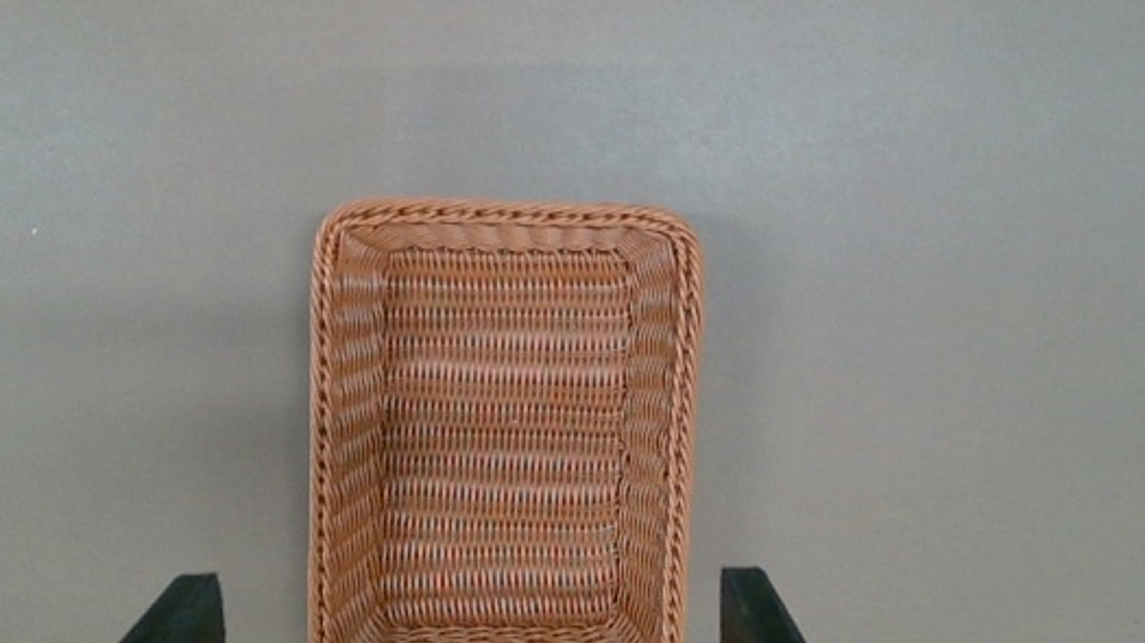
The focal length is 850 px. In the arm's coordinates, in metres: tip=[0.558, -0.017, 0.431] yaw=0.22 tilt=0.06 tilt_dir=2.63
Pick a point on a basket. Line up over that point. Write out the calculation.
Basket: at (507, 345)
Spot straight below the gripper: (537, 319)
Error right in the image ≈ -0.021 m
Error up in the image ≈ -0.018 m
Image right, in the arm's axes = (cos(yaw), sin(yaw)) = (cos(0.22), sin(0.22)) = (0.976, 0.218)
Image up, in the arm's axes = (-sin(yaw), cos(yaw)) = (-0.218, 0.976)
Move = error right × image right + error up × image up = -0.021 × (0.976, 0.218) + (-0.018) × (-0.218, 0.976) = (-0.017, -0.022) m
Target = tip + move = (0.558, -0.017) + (-0.017, -0.022) = (0.541, -0.039) m
Length of the move = √((-0.017)² + (-0.022)²) = 0.028 m
Lined up already (within 0.02 m)? 0.028 ≥ 0.02, so no
